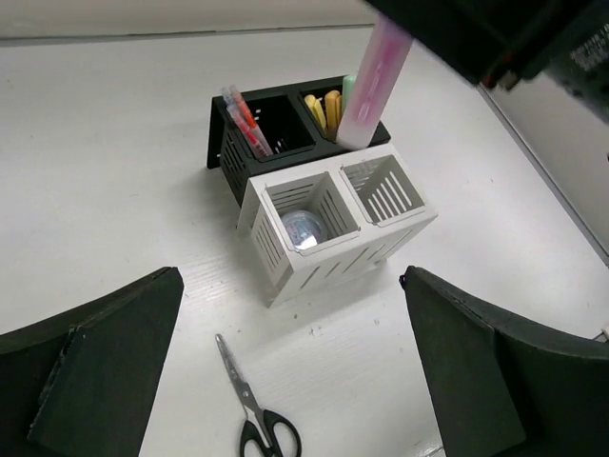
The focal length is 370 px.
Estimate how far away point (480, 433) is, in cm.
8.8
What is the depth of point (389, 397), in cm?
44.3
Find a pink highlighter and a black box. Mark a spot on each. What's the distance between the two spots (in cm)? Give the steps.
Pink highlighter: at (390, 45), depth: about 20.8 cm
Black box: at (288, 126), depth: about 45.1 cm
Offset in the image plane: about 7.3 cm
Depth offset = 45.1 - 20.8 = 24.3 cm
Total distance = sqrt(offset in the image plane^2 + depth offset^2) = sqrt(7.3^2 + 24.3^2) = 25.4 cm
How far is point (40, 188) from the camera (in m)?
0.435
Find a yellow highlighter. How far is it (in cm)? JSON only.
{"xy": [333, 99], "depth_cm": 45.2}
